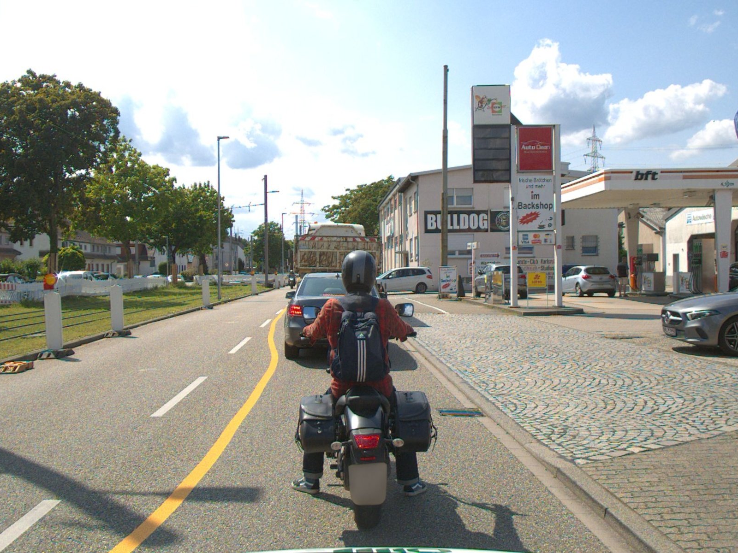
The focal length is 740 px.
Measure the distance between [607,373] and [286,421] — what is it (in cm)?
500

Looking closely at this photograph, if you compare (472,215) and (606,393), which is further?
(472,215)

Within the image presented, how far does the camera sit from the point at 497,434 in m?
7.14

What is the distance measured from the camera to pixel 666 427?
7.07 m

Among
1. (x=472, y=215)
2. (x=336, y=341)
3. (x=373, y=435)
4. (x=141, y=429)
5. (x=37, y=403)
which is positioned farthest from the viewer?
(x=472, y=215)

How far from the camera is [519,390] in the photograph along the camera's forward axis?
375 inches

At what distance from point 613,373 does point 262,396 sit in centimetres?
480

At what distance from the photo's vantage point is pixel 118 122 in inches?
1611

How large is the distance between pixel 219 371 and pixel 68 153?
31931mm

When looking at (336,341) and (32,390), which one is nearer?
(336,341)

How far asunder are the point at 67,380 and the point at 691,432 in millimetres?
8470

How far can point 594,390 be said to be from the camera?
9.14 meters

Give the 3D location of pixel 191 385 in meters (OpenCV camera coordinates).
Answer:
(-2.38, 1.39, 9.96)

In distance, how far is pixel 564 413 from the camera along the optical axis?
7926mm

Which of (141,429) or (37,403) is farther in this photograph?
(37,403)

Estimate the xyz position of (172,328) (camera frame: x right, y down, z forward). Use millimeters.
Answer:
(-5348, 1344, 20133)

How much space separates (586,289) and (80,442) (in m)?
32.0

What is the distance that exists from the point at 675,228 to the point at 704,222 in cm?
378

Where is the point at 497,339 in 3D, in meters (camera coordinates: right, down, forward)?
(2.74, 1.28, 15.88)

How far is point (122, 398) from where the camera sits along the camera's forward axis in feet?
30.0

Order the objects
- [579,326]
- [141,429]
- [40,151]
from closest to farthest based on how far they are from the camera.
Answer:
[141,429]
[579,326]
[40,151]

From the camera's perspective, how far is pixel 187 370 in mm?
11631

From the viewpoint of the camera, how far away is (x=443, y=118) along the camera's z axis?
36.8 meters
